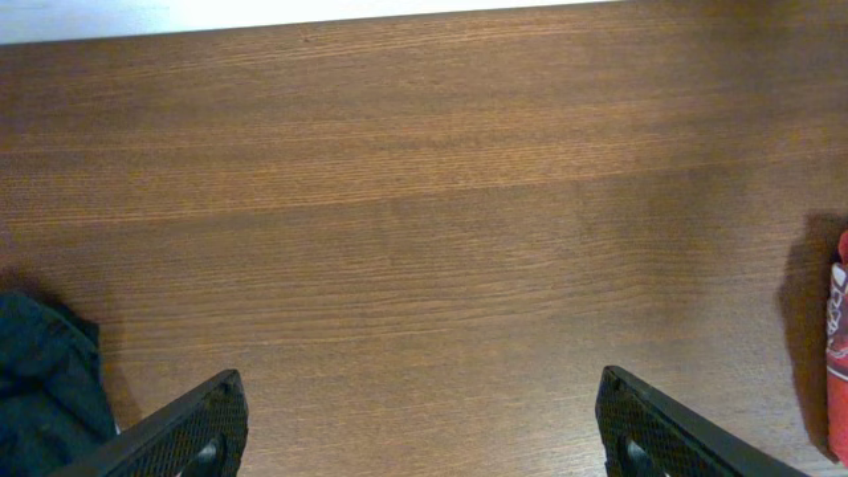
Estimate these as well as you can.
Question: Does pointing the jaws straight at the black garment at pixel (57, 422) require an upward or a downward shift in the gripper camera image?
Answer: Down

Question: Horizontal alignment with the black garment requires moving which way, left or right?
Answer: Left

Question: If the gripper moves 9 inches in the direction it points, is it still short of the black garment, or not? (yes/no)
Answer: No

